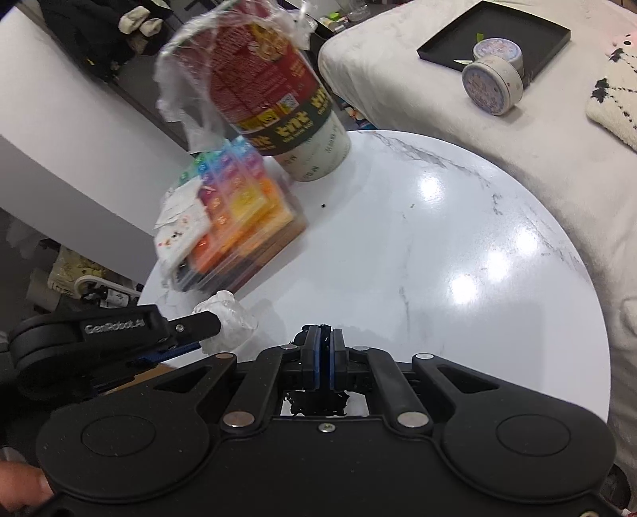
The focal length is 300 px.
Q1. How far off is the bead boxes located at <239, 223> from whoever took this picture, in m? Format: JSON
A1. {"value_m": 0.249}

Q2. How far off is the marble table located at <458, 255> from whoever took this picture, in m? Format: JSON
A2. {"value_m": 0.208}

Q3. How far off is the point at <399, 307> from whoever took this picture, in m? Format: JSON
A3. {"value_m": 0.214}

